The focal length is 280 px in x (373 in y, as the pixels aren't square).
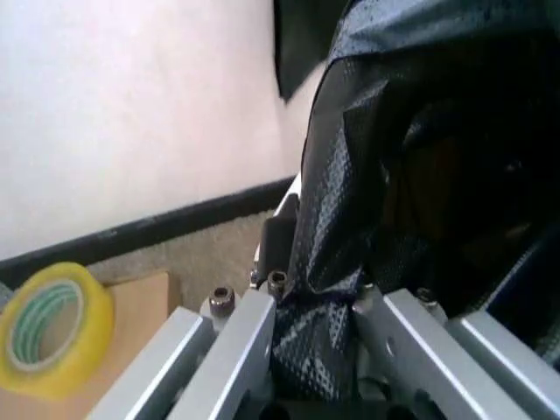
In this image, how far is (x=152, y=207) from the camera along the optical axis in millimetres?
454

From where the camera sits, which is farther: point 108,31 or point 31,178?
point 31,178

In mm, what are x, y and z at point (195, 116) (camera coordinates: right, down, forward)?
(-110, -96, 375)

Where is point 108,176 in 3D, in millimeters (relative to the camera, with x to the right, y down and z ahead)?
(-242, -39, 398)

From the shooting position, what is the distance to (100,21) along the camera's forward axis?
11.20 inches

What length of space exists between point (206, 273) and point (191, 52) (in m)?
0.264

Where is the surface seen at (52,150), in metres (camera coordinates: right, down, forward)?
(-0.288, -0.059, 0.356)

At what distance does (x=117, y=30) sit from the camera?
0.293 meters

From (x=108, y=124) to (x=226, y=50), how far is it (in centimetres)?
16.5

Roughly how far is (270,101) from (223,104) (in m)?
0.064

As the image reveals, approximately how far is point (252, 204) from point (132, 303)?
0.721 feet

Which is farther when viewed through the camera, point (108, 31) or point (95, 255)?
point (95, 255)

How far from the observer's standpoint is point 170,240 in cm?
50.4

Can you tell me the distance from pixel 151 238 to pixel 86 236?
0.099m

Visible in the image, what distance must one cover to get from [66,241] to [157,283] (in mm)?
178

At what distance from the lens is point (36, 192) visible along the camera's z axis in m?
0.386

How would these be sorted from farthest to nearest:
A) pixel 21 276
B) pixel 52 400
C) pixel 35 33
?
pixel 21 276 → pixel 52 400 → pixel 35 33

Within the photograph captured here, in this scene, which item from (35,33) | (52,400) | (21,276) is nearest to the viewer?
(35,33)

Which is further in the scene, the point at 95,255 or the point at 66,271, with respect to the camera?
the point at 95,255

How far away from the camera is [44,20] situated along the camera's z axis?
274 mm

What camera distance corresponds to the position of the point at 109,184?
407 millimetres

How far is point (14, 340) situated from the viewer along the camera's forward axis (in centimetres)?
34.1

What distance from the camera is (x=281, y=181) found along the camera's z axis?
0.487 m
